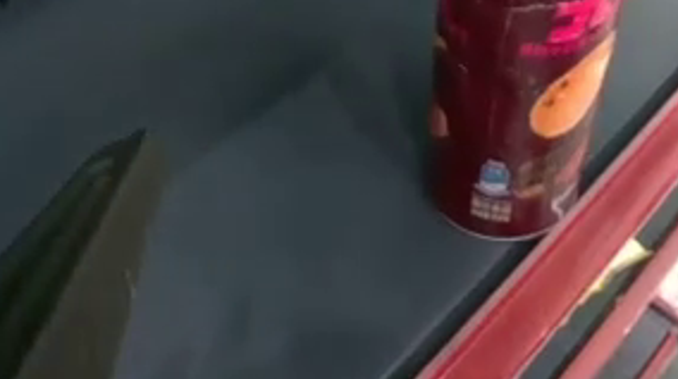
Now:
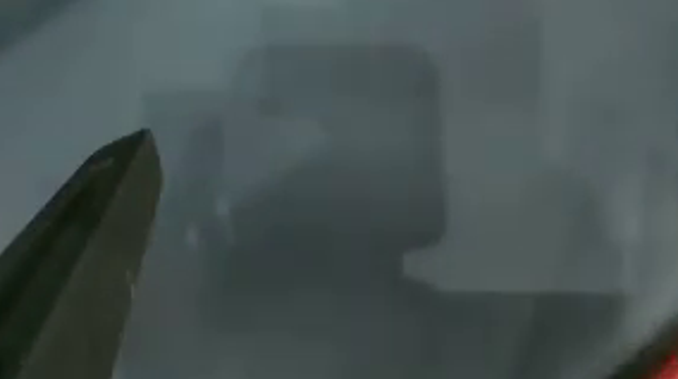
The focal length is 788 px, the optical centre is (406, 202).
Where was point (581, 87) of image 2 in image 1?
[367, 239]
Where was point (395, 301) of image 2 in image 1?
[284, 356]
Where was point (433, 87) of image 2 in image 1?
[291, 251]
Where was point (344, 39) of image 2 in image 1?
[241, 236]
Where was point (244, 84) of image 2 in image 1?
[189, 266]
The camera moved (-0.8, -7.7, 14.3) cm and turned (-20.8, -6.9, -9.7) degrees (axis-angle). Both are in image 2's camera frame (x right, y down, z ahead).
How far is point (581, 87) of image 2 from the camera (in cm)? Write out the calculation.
Same point in image 1: (367, 239)
Lens distortion: small
Without the rotation = (367, 239) rotated by (20.8, 6.9, 9.7) degrees = (482, -54)
Parallax in y = -54 - 87 = -141 px
Pixels from centre = -54 - 202 = -256 px
Depth = (focal length * move down - pixels from centre * move ahead) / parallax = (788 * (-7.7) - (-256) * 14.3) / (-141) = (-6067.6 - (-3660.8)) / (-141) = -2406.8 / (-141) = 17.1 cm
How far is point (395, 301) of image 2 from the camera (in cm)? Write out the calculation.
Same point in image 1: (284, 356)
Lens distortion: small
Without the rotation = (284, 356) rotated by (20.8, 6.9, 9.7) degrees = (381, 53)
Parallax in y = 53 - 301 = -248 px
Pixels from centre = 53 - 202 = -149 px
Depth = (focal length * move down - pixels from centre * move ahead) / parallax = (788 * (-7.7) - (-149) * 14.3) / (-248) = (-6067.6 - (-2130.7)) / (-248) = -3936.9 / (-248) = 15.9 cm
